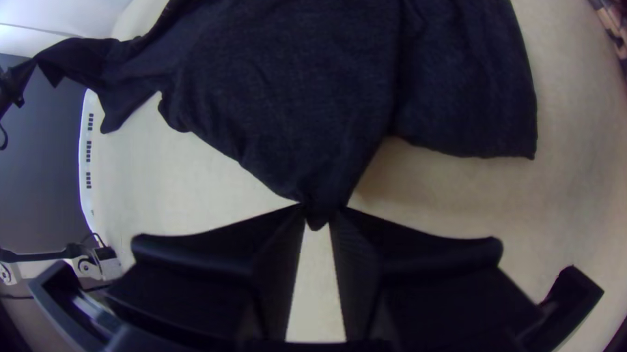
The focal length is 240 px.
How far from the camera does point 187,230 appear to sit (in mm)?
213

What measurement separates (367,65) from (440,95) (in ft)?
0.141

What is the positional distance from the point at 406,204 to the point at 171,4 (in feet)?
1.011

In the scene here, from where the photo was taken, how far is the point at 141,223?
0.906ft

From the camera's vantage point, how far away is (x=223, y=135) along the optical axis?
0.159 m

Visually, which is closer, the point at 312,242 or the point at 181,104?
the point at 312,242

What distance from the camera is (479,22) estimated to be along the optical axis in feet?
0.274

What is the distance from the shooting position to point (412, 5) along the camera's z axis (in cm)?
9.8

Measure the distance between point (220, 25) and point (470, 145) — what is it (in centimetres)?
19.9

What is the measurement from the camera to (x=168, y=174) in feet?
0.730

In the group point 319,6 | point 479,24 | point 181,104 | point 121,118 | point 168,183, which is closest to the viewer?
point 479,24

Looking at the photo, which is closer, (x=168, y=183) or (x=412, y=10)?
(x=412, y=10)

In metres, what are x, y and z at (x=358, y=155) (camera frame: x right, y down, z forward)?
(0.023, -0.010, 0.121)

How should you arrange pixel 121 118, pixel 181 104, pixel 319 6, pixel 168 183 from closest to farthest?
pixel 319 6
pixel 181 104
pixel 168 183
pixel 121 118

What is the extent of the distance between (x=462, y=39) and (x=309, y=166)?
0.115 metres

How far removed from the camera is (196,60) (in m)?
0.168

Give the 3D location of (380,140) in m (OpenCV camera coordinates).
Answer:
(0.035, -0.018, 0.118)

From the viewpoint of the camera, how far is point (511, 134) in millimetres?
84

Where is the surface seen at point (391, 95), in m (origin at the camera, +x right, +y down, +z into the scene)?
(0.040, -0.040, 0.111)

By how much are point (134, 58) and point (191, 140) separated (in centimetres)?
18.4

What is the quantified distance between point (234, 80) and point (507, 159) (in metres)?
0.184

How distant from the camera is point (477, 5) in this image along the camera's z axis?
0.264 feet
